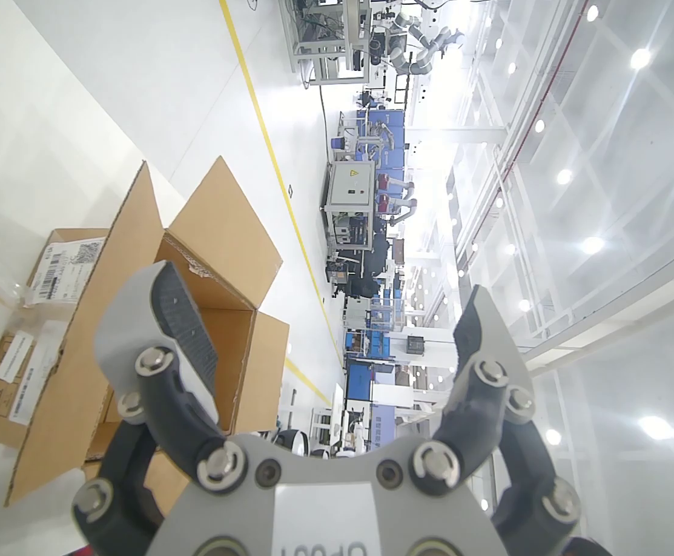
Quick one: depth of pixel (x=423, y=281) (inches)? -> 275.4 in
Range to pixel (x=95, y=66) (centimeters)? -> 94.0 cm
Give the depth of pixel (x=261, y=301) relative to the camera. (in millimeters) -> 578 mm
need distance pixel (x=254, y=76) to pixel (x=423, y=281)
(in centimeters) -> 578.9 cm
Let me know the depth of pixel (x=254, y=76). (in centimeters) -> 216.2 cm
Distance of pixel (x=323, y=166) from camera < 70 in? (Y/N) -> N
